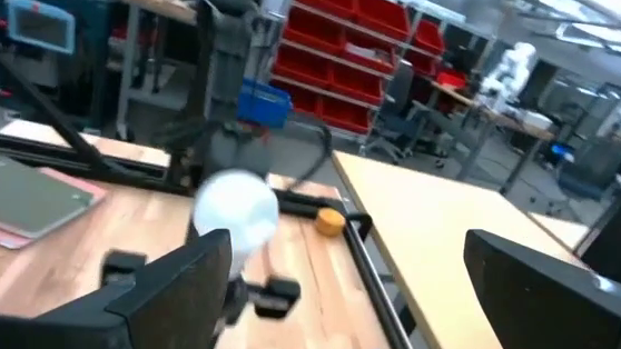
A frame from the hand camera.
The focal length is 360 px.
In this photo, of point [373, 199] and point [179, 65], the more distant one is point [179, 65].
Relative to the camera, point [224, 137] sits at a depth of 0.37 metres.
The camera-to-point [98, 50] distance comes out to 2.15 metres.
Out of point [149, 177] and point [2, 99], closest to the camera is point [149, 177].
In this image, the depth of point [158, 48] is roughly 2.66 metres.
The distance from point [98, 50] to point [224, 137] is 2.24 metres.
